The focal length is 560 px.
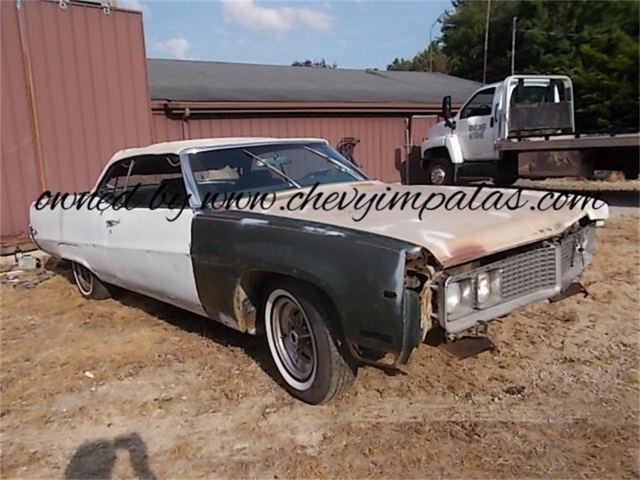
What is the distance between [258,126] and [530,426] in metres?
9.56

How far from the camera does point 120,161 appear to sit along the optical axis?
206 inches

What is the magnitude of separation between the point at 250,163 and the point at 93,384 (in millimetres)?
1964

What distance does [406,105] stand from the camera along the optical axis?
1414cm

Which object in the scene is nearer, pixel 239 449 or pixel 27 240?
pixel 239 449

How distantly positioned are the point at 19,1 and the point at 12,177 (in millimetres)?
2517

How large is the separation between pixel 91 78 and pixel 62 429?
6.95m

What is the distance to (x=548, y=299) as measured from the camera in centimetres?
341

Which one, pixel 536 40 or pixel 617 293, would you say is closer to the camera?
pixel 617 293

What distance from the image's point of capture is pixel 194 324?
192 inches

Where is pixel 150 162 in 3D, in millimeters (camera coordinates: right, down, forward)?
(-1503, -688, 4922)

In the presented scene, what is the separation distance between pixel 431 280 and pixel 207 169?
2.11 metres

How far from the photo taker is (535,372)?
364 centimetres

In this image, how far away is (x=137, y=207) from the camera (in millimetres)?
4535

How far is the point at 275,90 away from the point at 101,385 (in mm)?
10197

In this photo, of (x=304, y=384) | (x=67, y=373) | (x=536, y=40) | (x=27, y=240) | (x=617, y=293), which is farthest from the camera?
(x=536, y=40)

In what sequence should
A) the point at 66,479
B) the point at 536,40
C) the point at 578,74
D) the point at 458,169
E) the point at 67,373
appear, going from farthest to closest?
the point at 536,40 → the point at 578,74 → the point at 458,169 → the point at 67,373 → the point at 66,479

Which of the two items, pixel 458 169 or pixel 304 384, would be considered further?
pixel 458 169

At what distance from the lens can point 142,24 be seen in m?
9.31

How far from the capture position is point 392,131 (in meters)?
14.2

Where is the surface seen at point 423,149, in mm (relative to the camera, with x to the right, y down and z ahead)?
(2578, -2254, 13883)

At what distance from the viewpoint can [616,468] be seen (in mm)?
2629

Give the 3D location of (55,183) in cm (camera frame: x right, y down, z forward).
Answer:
(-408, -87, 859)
